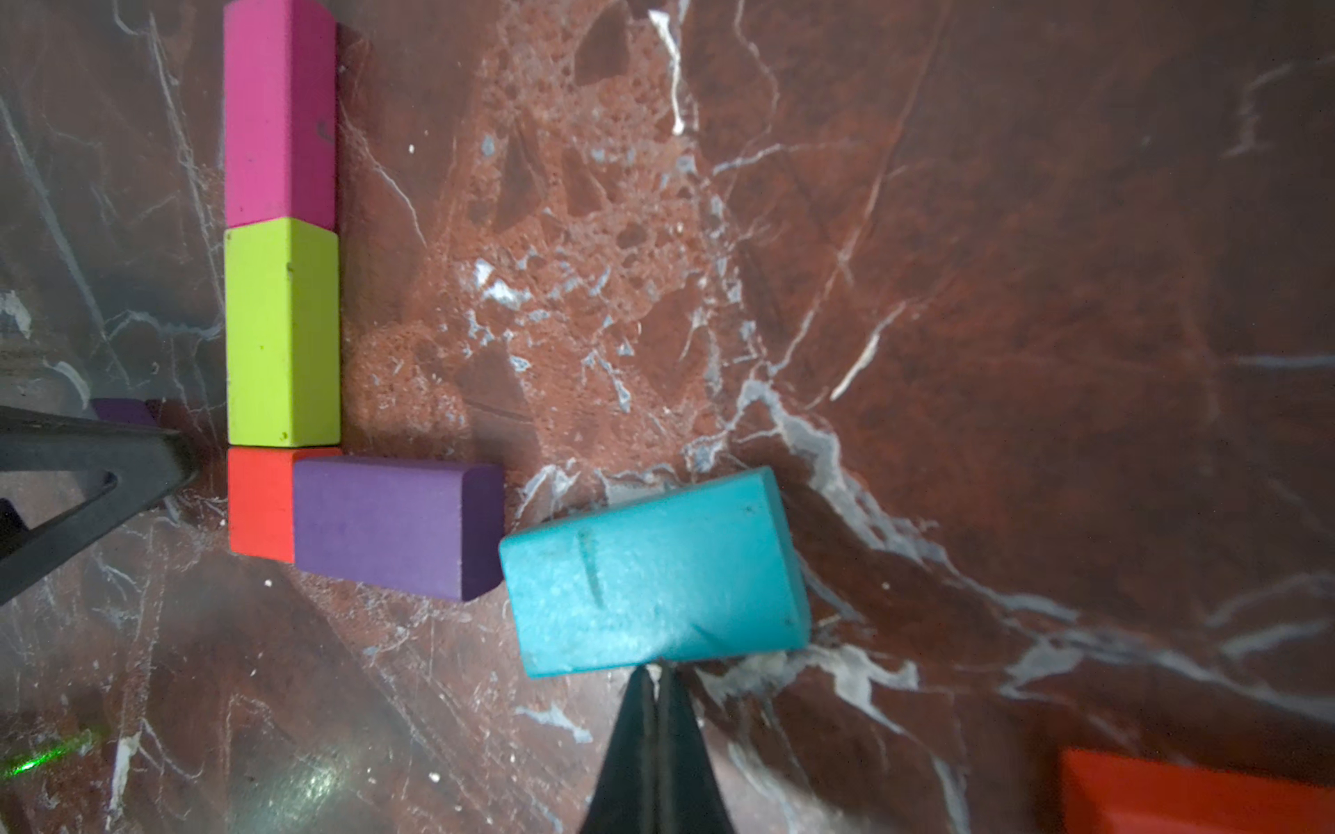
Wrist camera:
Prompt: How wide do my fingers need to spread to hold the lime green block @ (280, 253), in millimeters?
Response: Approximately 33 millimeters.

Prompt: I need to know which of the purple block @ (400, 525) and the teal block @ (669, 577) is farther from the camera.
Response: The purple block.

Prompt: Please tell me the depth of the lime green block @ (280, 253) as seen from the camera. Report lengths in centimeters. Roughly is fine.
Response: Approximately 13 centimeters.

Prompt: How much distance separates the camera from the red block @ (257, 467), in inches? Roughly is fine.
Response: Approximately 5 inches.

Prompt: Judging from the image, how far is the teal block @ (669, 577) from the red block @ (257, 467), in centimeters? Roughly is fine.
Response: Approximately 13 centimeters.

